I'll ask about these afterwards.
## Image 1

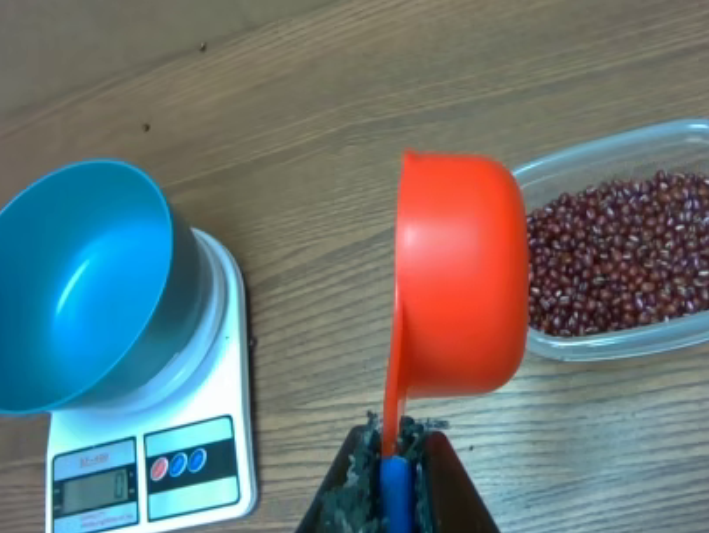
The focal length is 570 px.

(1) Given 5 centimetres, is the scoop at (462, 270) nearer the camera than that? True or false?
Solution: False
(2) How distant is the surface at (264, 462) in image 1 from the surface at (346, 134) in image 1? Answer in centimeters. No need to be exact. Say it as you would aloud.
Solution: Twenty-six centimetres
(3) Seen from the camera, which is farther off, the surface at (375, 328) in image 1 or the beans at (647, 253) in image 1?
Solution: The surface at (375, 328) in image 1
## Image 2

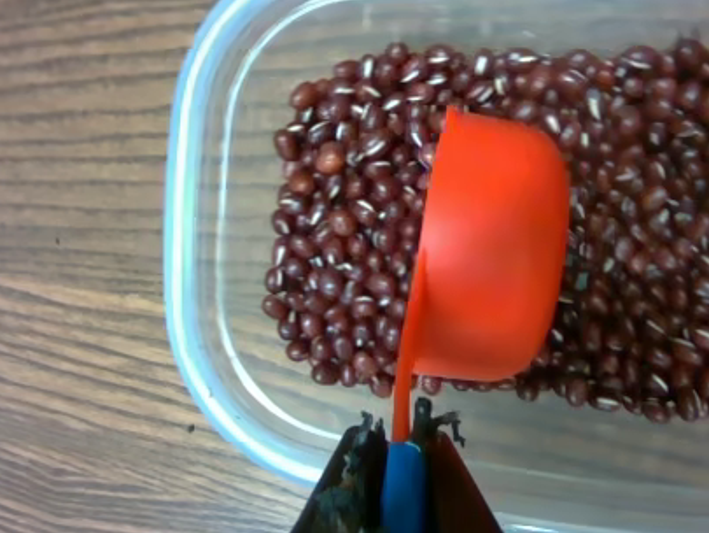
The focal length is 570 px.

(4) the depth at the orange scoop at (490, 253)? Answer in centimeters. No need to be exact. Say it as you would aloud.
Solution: Ten centimetres
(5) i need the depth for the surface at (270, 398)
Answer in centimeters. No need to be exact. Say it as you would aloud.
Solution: Twenty-one centimetres
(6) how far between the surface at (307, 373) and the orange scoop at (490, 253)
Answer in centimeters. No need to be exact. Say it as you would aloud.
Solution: Twelve centimetres
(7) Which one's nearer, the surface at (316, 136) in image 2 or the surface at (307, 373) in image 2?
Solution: The surface at (316, 136) in image 2
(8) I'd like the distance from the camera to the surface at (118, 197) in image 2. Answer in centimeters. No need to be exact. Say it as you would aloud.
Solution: Twenty-two centimetres
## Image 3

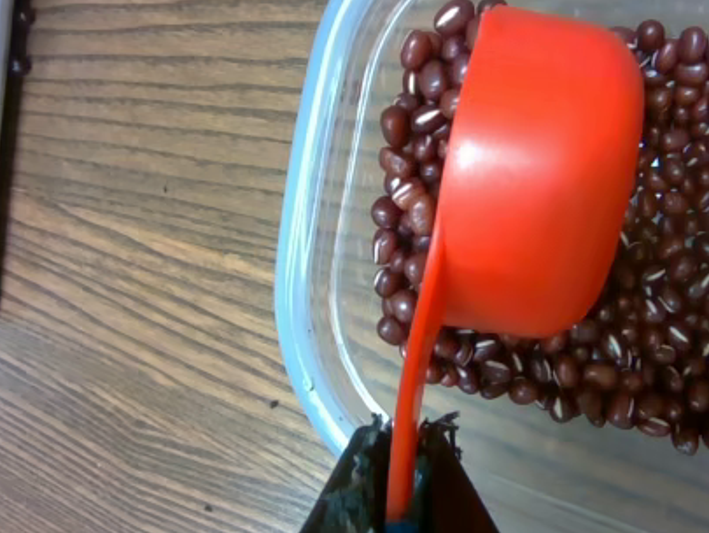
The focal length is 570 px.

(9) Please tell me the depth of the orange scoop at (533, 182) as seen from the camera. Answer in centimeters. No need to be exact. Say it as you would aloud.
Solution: Nine centimetres
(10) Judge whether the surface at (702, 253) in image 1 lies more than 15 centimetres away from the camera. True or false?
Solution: True
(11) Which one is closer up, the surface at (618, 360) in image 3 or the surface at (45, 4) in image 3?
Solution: The surface at (618, 360) in image 3
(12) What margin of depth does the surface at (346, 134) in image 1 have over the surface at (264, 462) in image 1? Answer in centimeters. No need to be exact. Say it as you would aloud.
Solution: Eight centimetres
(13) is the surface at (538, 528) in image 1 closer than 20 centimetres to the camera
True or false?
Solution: False
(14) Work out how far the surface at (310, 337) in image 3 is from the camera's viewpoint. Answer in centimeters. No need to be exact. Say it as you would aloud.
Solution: Eleven centimetres
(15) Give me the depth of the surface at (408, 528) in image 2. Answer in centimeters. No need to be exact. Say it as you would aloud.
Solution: Seven centimetres
